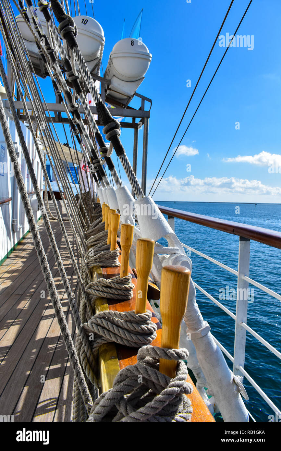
**Question:** For my lab report, what is the width of the white life raft container @ (x=127, y=68)?
**Answer:** About 0.60 m, judging by the image.

**Question:** 0.1 m of clearance, enough for the wooden belaying pin @ (x=173, y=310)? (Y/N)
**Answer:** Y

**Question:** If you measured from the camera, would the railing stanchion @ (x=241, y=305) or the wooden belaying pin @ (x=173, y=310) be closer?
**Answer:** the wooden belaying pin

**Question:** The white life raft container @ (x=127, y=68) — depth?
**Answer:** Its depth is about 4.77 m.

**Question:** how far apart the white life raft container @ (x=127, y=68) and the wooden belaying pin @ (x=173, y=310)
**Answer:** Straight line: 4.97 m.

